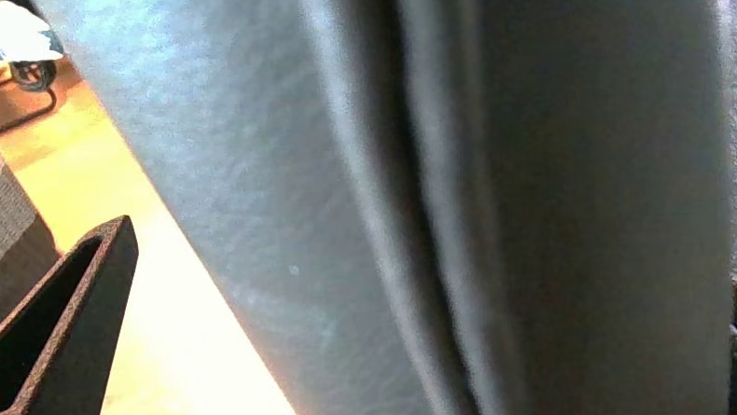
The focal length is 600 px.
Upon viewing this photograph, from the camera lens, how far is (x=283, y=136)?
0.168 feet

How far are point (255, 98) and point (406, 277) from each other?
21 millimetres

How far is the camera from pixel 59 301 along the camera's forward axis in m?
0.092

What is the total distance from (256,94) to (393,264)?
0.019 m

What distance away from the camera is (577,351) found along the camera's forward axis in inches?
2.25

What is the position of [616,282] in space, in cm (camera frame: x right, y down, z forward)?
(2.2, 0.7, 5.5)

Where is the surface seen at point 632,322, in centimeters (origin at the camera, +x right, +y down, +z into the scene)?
(2.5, 1.1, 5.7)

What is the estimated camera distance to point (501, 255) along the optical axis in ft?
0.173

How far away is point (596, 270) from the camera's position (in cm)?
5.4

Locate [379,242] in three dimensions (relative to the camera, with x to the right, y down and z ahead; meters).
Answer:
(0.001, 0.003, 0.054)

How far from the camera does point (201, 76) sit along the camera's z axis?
0.050 metres

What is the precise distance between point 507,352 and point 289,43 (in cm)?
3.4

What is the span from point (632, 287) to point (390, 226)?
2.3 cm

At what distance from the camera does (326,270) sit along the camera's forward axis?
0.189 feet

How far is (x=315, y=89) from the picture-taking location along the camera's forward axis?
0.048 metres

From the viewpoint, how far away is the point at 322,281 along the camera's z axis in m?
0.058

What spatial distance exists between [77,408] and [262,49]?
0.065 m
